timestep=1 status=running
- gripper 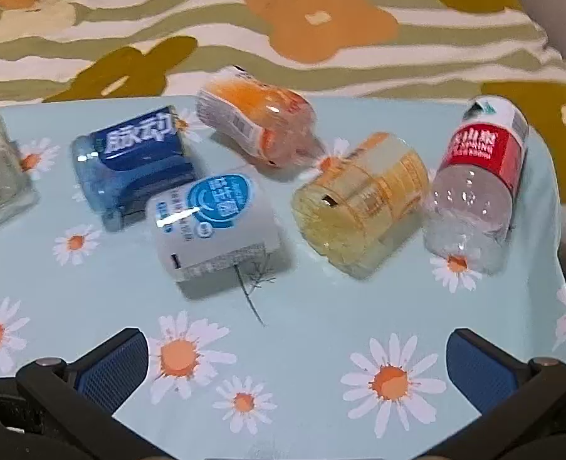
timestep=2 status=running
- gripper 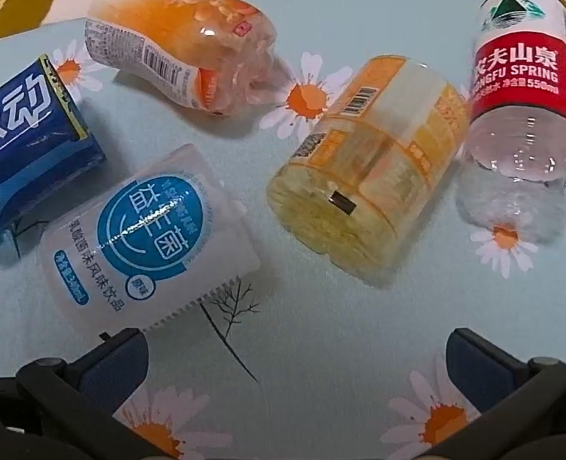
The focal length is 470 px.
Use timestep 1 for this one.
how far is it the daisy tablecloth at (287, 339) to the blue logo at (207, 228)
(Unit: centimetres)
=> 8.6cm
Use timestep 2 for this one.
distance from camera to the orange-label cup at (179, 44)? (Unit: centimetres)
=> 19.1cm
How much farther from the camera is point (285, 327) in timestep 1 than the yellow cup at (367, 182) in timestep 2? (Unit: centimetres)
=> 12.9cm
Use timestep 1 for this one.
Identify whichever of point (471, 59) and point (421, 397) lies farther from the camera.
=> Point (471, 59)
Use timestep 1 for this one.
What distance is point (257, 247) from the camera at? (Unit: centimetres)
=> 29.2cm
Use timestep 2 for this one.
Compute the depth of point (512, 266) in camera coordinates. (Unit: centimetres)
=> 21.4cm
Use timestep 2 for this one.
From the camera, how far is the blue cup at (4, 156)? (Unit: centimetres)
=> 17.3cm
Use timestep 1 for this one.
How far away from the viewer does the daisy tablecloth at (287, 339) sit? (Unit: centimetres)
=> 29.0cm
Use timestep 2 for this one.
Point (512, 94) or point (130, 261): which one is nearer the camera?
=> Point (130, 261)
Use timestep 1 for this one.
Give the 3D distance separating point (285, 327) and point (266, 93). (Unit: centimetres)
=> 17.1cm
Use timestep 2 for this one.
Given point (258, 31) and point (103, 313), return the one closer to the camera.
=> Point (103, 313)
